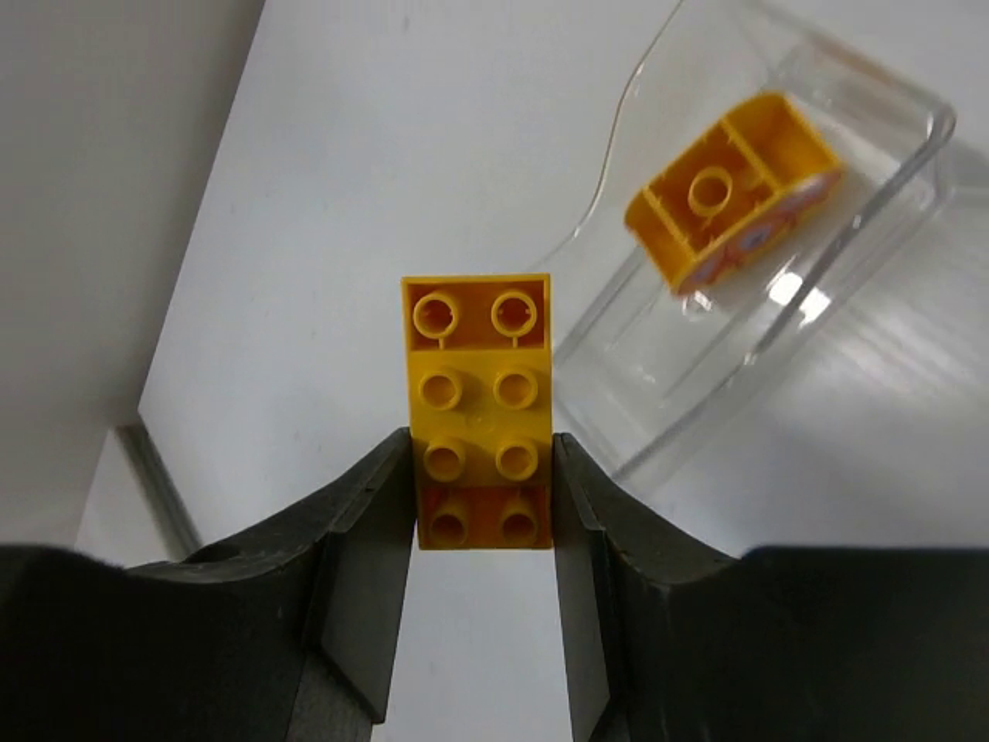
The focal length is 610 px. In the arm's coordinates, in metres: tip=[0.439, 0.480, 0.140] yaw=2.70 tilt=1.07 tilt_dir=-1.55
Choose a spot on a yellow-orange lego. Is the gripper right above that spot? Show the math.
Yellow-orange lego: at (478, 410)
Where the gripper would land: (484, 444)
Error right in the image ≈ 0.010 m
Error up in the image ≈ 0.009 m
Image right, in the arm's axes = (cos(yaw), sin(yaw)) = (cos(2.70), sin(2.70)) = (-0.904, 0.427)
Image up, in the arm's axes = (-sin(yaw), cos(yaw)) = (-0.427, -0.904)
Move = error right × image right + error up × image up = 0.010 × (-0.904, 0.427) + 0.009 × (-0.427, -0.904) = (-0.013, -0.004) m
Target = tip + move = (0.439, 0.480) + (-0.013, -0.004) = (0.426, 0.476) m
Distance to move = √((-0.013)² + (-0.004)²) = 0.014 m
Lined up (within 0.02 m)? 0.014 < 0.02, so yes
